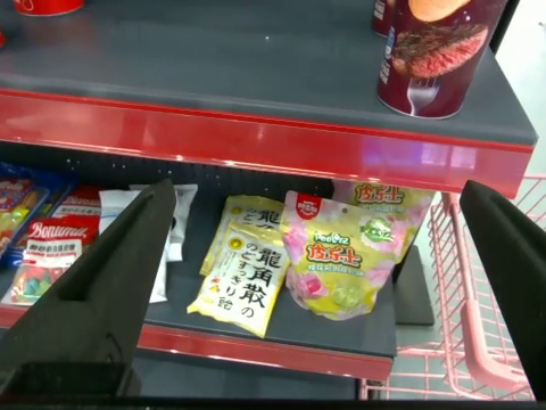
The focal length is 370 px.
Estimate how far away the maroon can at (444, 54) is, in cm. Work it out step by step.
Actual span ≈ 6.0 cm
Opposite edges: (388, 39), (478, 63)
Span in the image = sqrt((478 - 388)^2 + (63 - 39)^2) = 93 px
Depth = focal length * actual span / span in the image = 370 * 6.0 / 93 = 23.9 cm
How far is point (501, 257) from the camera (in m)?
0.102
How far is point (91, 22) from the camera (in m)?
0.379
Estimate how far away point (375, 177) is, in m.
0.278
